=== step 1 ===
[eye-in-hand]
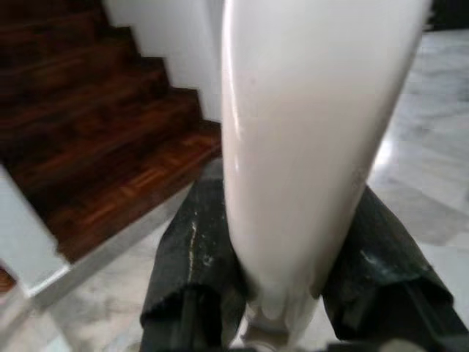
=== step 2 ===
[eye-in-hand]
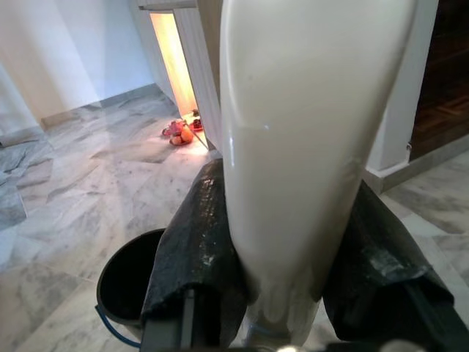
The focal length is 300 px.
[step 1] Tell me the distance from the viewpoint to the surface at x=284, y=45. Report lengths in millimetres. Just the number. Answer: 65
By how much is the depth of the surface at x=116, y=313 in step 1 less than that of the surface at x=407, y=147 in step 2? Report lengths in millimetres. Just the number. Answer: 169
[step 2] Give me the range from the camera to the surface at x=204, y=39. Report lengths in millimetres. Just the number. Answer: 1076
